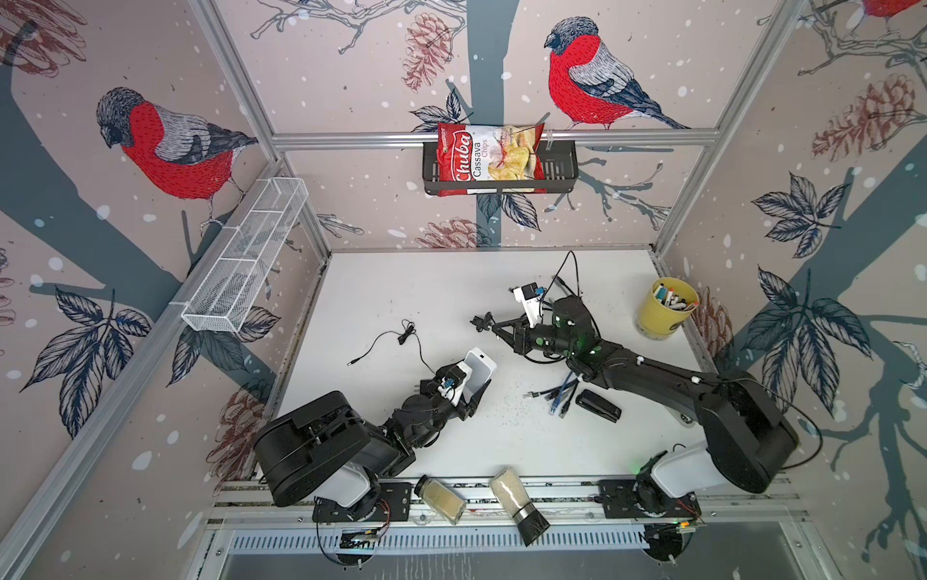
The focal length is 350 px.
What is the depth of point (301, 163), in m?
1.04
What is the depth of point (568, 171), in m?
0.97
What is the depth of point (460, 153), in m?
0.91
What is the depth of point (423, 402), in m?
0.65
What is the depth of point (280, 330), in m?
1.02
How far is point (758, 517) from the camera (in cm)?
73.1
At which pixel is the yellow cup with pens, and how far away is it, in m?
(669, 301), 0.937 m
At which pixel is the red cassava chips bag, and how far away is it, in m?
(466, 152), 0.906 m
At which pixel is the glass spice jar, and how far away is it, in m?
(452, 508), 0.702 m
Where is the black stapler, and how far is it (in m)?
(588, 399), 0.856 m
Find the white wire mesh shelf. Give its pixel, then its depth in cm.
(233, 281), 74.6 cm
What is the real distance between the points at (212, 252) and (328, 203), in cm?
45.4
